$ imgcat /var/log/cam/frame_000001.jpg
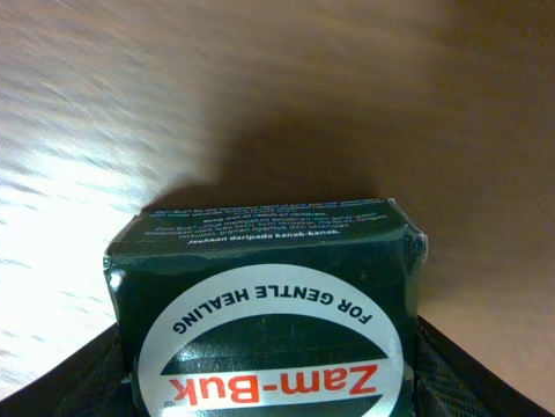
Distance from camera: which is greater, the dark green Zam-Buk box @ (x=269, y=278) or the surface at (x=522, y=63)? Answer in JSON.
{"value": "surface at (x=522, y=63)"}
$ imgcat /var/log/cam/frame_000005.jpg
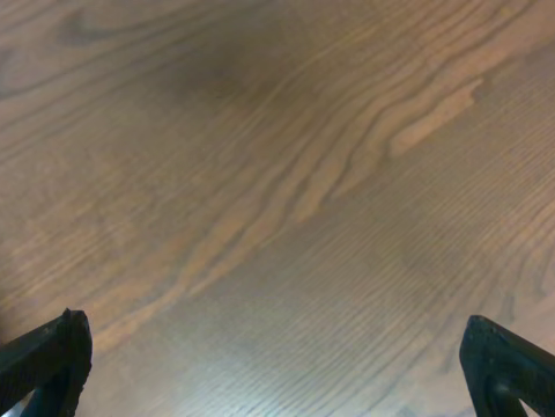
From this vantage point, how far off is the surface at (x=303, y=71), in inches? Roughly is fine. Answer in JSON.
{"value_in": 14}
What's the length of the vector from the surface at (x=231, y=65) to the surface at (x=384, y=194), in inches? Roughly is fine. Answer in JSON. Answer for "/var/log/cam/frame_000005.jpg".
{"value_in": 7}
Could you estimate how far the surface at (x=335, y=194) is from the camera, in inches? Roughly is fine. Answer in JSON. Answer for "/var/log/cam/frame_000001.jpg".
{"value_in": 4}
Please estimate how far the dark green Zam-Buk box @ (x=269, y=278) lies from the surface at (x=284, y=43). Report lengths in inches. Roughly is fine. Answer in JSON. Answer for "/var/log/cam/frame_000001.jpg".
{"value_in": 2}
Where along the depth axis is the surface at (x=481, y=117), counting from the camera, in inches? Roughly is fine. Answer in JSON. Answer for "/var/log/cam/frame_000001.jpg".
{"value_in": 4}
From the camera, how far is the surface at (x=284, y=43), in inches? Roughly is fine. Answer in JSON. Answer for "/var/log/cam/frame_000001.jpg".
{"value_in": 3}
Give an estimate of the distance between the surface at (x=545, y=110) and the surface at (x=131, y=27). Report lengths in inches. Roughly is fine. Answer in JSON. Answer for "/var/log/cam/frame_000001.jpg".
{"value_in": 4}
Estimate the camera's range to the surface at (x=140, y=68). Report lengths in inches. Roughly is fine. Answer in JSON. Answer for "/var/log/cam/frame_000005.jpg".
{"value_in": 14}
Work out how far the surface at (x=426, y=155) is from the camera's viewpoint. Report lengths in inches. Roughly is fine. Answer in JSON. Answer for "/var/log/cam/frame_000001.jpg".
{"value_in": 4}
